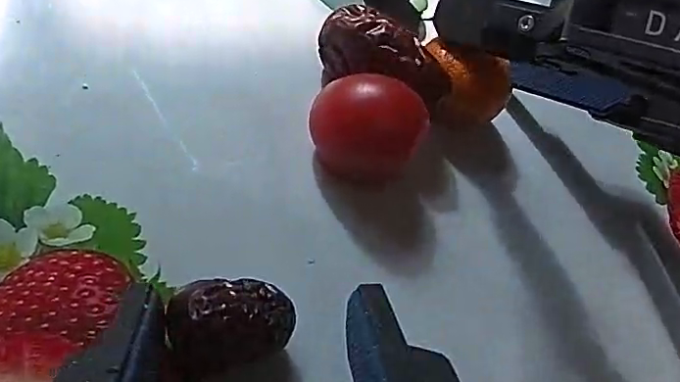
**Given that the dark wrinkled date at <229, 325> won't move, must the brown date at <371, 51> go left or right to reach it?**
left

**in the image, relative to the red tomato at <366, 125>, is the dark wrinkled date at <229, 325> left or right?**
left

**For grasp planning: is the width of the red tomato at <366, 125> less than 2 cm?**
nope

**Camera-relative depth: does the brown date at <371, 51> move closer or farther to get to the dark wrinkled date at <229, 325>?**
closer

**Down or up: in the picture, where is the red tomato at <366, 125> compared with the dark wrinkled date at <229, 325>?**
up

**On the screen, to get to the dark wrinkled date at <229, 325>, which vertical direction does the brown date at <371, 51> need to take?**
down

